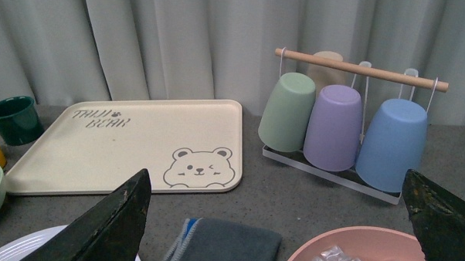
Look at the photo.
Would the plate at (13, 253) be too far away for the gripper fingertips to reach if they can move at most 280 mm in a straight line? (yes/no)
yes
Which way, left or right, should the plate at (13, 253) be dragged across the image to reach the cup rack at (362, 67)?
right
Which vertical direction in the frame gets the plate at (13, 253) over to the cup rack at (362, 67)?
up
